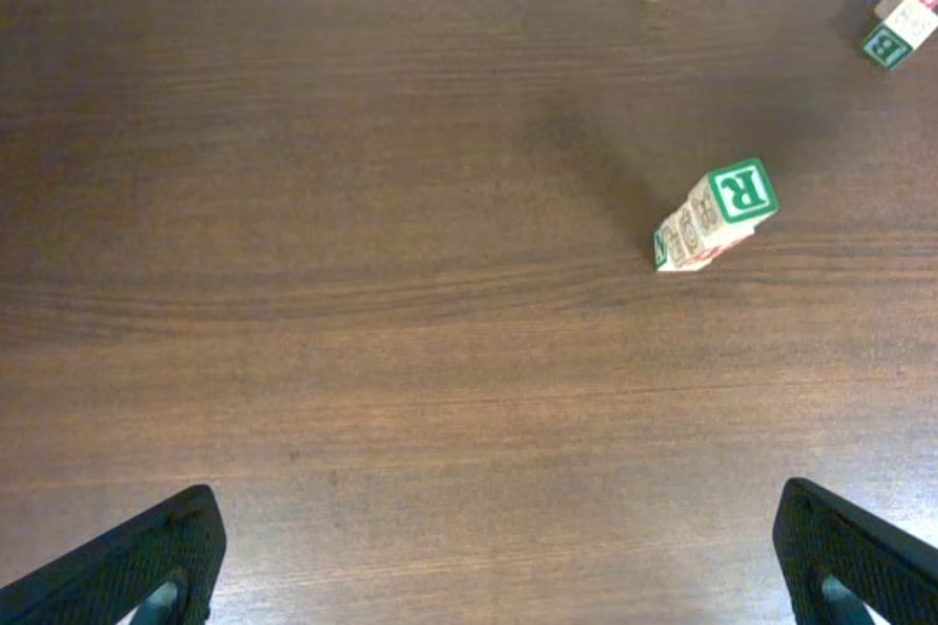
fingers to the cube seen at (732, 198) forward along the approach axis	21 centimeters
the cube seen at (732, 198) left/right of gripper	Right
